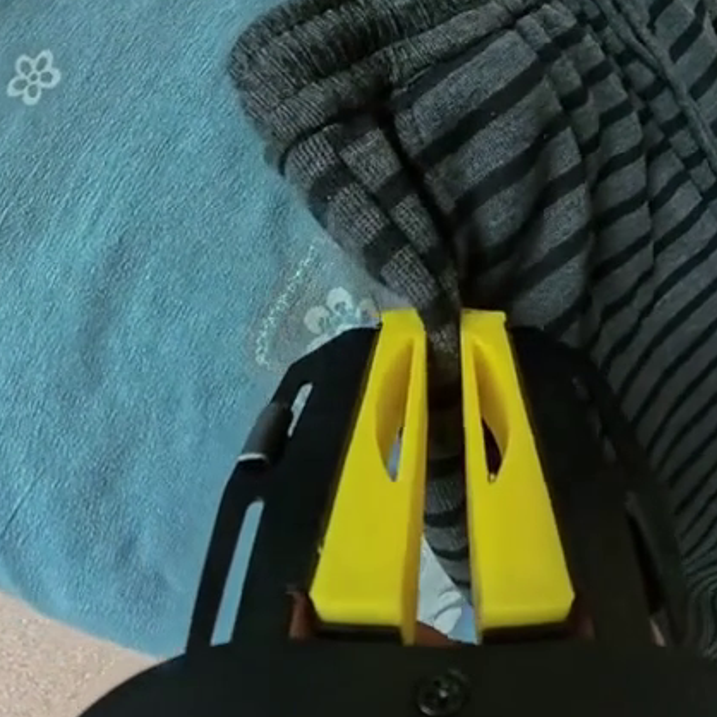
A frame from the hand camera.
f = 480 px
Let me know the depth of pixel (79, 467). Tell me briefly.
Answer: Approximately 0.208 metres.
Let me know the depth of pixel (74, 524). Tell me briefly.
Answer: Approximately 0.208 metres.
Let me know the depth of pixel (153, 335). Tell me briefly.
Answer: Approximately 0.216 metres.
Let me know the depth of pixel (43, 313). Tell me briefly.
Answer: Approximately 0.196 metres.
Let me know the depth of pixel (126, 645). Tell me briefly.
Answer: Approximately 0.234 metres.
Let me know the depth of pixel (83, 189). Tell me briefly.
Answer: Approximately 0.196 metres.
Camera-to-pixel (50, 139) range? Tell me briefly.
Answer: Estimated at 0.186 metres.
